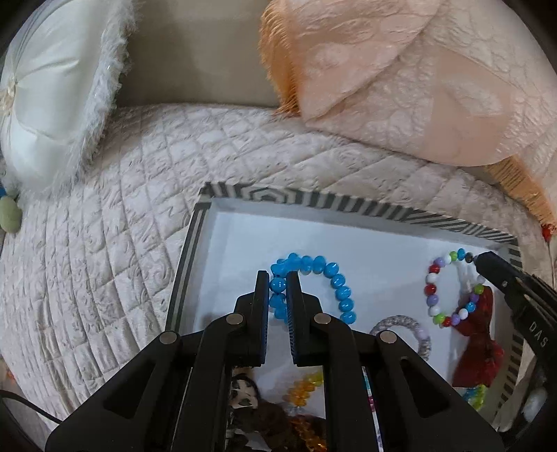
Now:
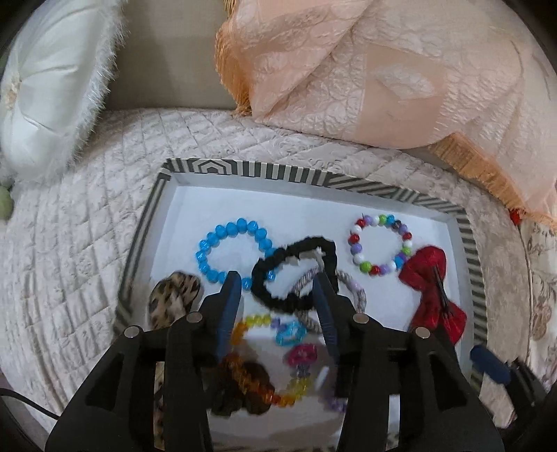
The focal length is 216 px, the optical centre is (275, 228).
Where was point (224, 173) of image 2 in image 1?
[283, 202]
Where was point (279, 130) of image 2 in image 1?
[334, 137]
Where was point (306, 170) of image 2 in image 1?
[387, 205]
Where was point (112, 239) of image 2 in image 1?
[138, 275]
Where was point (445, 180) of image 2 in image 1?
[494, 200]
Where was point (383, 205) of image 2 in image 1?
[449, 238]
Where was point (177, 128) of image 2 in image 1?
[208, 129]
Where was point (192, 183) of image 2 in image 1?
[238, 209]
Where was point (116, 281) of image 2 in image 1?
[147, 328]
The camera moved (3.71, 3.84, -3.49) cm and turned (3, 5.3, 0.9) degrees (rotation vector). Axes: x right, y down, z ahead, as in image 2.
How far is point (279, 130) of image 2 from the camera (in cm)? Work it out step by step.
Same point in image 1: (334, 137)
Lens distortion: too large to triangulate
Depth by eye ≈ 25.6 cm
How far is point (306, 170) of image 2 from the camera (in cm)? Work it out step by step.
Same point in image 1: (387, 205)
Lens distortion: too large to triangulate
Depth by eye ≈ 17.4 cm
